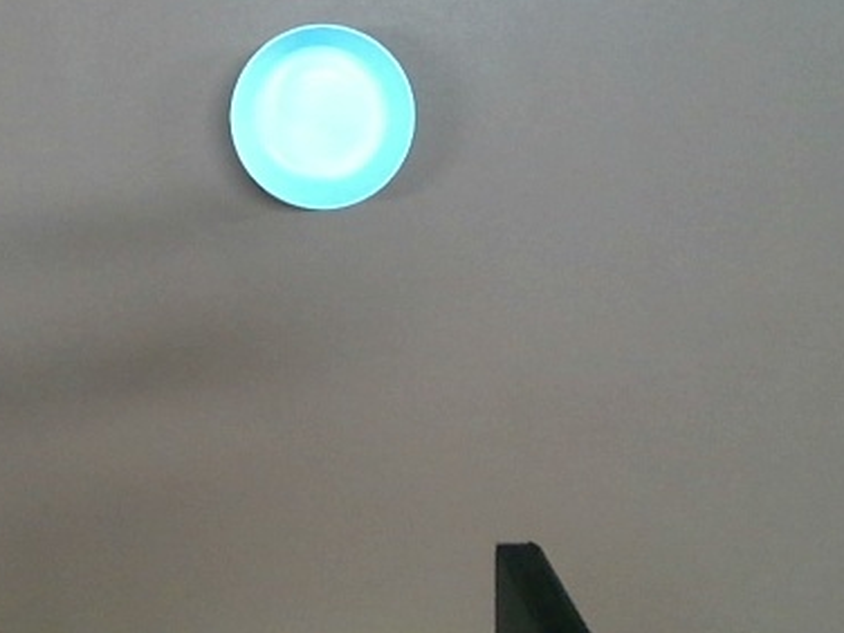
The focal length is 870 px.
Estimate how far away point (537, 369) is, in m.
0.641
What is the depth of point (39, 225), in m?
0.622
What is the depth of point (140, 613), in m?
0.674
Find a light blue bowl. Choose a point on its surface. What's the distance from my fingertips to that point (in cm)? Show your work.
Where the fingertips would meet: pixel (240, 560), depth ~ 16.4 cm
Light blue bowl: pixel (324, 106), depth ~ 60.1 cm
Ahead = object depth - fingertip depth = 60.1 - 16.4 = 43.7 cm
Right of the fingertips ~ 2.9 cm
Down from the fingertips ~ -15.4 cm
Distance = sqrt(ahead**2 + right**2 + down**2) = sqrt(43.7**2 + 2.9**2 + (-15.4)**2) = 46.4 cm
